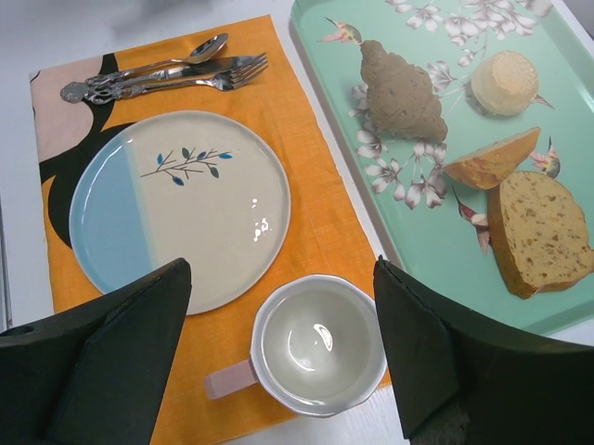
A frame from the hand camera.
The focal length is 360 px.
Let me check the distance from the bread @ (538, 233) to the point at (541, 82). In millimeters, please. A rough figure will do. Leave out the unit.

203

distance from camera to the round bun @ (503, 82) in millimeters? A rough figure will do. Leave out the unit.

371

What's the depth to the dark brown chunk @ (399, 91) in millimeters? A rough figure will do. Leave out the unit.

350

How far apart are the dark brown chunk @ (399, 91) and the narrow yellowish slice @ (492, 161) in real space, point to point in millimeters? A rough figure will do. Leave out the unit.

108

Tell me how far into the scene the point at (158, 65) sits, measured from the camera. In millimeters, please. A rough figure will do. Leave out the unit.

413

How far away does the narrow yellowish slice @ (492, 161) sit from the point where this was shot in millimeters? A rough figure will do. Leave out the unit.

322

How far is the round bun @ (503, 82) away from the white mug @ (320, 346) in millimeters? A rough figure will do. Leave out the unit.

322

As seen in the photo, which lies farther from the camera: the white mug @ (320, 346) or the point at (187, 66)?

point at (187, 66)

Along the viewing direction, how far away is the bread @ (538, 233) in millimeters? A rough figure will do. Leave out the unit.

336

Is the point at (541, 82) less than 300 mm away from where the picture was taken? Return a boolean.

false

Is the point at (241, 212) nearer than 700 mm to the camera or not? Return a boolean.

true

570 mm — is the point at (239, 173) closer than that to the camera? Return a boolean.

true

